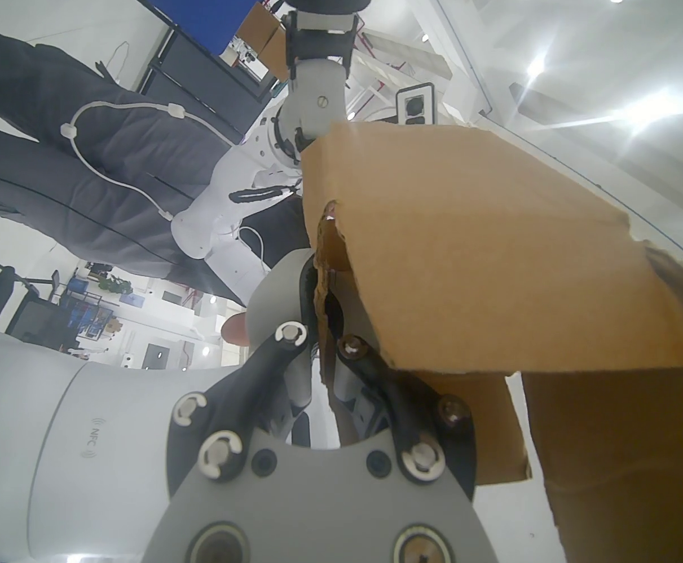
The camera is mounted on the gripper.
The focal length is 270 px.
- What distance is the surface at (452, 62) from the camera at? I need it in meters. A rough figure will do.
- Depth: 4.69 meters.
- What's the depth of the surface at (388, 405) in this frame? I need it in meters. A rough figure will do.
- It's 0.07 meters away.
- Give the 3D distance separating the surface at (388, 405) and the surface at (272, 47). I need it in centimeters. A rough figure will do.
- roughly 78 centimeters
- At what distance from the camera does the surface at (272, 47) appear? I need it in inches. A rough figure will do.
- I'd say 23 inches.
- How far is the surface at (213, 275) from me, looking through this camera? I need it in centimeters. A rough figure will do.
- I'd say 79 centimeters.
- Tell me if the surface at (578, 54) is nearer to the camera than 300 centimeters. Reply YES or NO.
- NO
